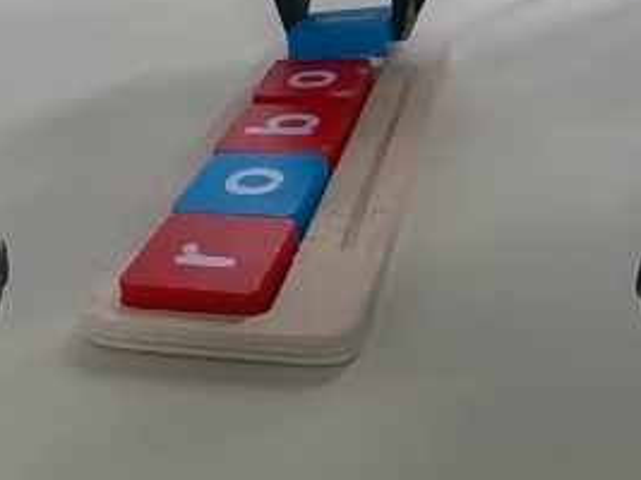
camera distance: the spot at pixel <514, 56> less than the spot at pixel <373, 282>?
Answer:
No
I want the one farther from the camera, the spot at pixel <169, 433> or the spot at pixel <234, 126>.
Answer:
The spot at pixel <234, 126>
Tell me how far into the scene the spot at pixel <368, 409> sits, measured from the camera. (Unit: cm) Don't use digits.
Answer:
Seventeen centimetres
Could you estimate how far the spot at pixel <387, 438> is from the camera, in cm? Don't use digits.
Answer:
Seventeen centimetres
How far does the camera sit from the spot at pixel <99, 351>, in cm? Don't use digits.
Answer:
Twenty centimetres
